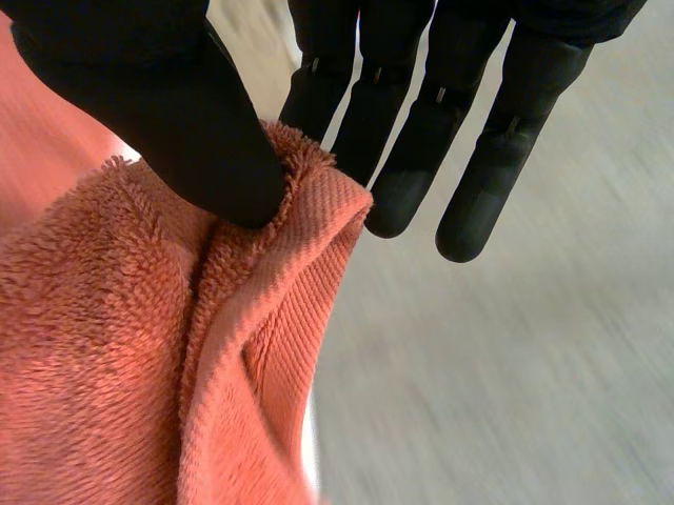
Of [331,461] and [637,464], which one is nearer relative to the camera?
[637,464]

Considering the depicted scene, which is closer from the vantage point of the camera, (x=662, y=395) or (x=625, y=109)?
(x=662, y=395)

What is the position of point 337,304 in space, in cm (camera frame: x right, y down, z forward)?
(0.7, 8.8, 65.8)

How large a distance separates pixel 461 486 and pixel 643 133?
56.7 centimetres

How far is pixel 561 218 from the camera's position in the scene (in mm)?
602

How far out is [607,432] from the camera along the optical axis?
1.604 feet

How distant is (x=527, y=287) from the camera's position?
0.580m

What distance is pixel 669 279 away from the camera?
0.530 metres

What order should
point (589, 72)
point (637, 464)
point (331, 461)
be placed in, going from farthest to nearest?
point (589, 72), point (331, 461), point (637, 464)

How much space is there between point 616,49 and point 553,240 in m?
0.361

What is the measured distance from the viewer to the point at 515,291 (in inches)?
22.93

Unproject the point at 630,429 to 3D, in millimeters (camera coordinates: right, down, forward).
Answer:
(350, 213, 484)

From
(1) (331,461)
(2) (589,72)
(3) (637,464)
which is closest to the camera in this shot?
(3) (637,464)

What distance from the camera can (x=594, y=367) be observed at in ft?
1.701

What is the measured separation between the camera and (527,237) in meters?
0.607

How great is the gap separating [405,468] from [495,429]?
12.6 cm

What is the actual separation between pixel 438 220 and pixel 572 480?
381 millimetres

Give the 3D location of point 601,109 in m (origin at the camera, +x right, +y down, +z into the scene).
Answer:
(0.422, -0.219, 0.645)

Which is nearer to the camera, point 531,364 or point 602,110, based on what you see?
point 531,364

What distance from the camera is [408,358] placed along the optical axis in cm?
59.3

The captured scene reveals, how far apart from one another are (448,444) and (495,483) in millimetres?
68

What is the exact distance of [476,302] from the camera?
0.594m

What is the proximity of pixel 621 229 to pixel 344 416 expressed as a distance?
18.35 inches
